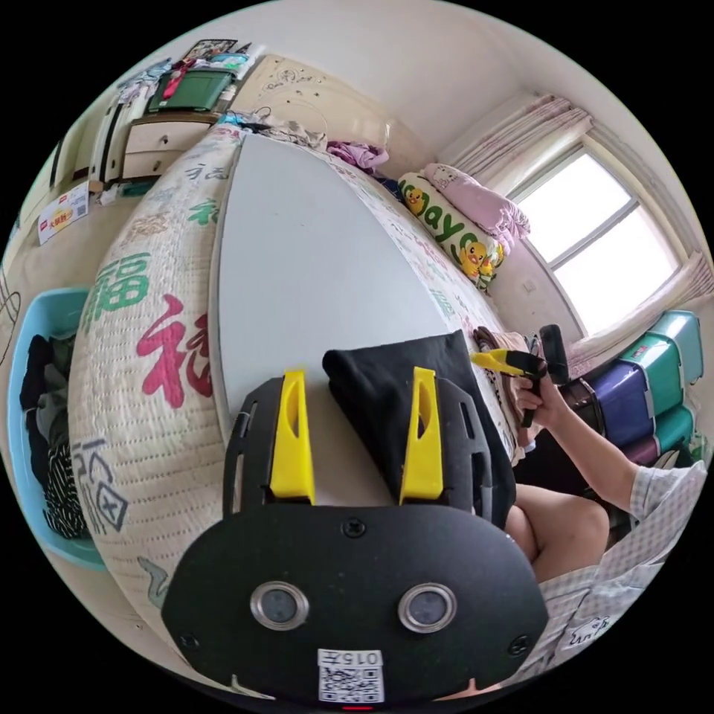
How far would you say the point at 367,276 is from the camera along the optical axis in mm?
425

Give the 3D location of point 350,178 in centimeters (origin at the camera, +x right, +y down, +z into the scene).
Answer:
(-5.0, -122.5, 105.2)

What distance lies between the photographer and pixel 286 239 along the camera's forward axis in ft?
1.075

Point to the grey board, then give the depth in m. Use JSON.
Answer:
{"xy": [297, 253], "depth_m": 0.328}

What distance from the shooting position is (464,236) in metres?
1.271

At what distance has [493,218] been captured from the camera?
106.2cm

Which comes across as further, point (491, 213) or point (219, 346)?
point (491, 213)

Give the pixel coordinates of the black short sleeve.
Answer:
[405, 383]

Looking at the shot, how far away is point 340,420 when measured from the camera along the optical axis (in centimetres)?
21.8

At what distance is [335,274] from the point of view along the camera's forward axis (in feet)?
1.180

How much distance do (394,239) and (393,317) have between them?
1.789 ft

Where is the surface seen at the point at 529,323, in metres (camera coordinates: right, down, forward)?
(1.659, -0.390, 1.604)

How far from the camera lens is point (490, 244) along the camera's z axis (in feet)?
3.961

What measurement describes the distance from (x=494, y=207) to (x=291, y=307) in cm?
162.7

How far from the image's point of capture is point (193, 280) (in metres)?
0.212

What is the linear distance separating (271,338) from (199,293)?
0.119m

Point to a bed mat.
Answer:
(141, 312)

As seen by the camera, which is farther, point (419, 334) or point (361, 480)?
point (419, 334)

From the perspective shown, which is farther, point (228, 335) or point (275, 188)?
point (275, 188)

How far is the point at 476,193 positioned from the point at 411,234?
81.7 centimetres
